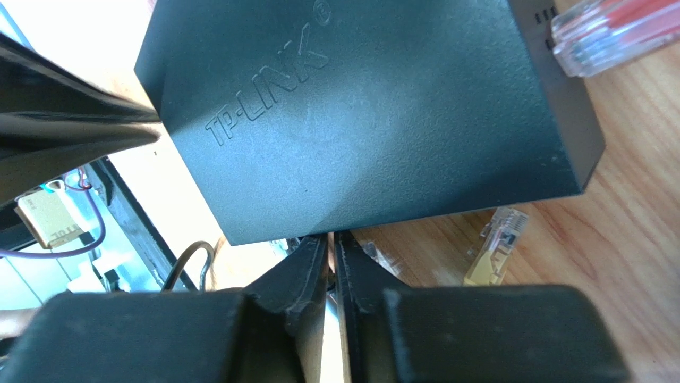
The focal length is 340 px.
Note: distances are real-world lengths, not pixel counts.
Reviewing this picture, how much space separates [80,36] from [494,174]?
0.34 metres

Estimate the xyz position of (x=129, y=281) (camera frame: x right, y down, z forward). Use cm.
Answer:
(-43.4, 19.2, 71.7)

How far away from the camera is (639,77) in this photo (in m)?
0.07

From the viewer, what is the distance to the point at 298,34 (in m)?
0.09

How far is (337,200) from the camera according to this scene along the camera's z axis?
0.340 ft

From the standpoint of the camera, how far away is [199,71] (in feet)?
0.41

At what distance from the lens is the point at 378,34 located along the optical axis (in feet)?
0.23

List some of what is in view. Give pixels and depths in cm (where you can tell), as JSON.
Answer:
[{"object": "red lead", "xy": [606, 32]}, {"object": "yellow plug", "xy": [494, 244], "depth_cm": 10.2}]

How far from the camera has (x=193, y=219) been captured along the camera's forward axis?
28.3 cm

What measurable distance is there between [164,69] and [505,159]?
0.14 m

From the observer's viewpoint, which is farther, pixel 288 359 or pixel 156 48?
pixel 156 48

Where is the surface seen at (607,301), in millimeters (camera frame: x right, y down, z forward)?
(71, 29, 88)

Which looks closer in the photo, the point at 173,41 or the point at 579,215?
the point at 579,215

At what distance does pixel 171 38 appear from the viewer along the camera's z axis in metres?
0.13

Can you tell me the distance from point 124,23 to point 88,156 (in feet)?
0.36

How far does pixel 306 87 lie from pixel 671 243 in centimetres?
9.1

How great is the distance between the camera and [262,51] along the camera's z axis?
0.10 metres

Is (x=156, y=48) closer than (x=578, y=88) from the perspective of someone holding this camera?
No
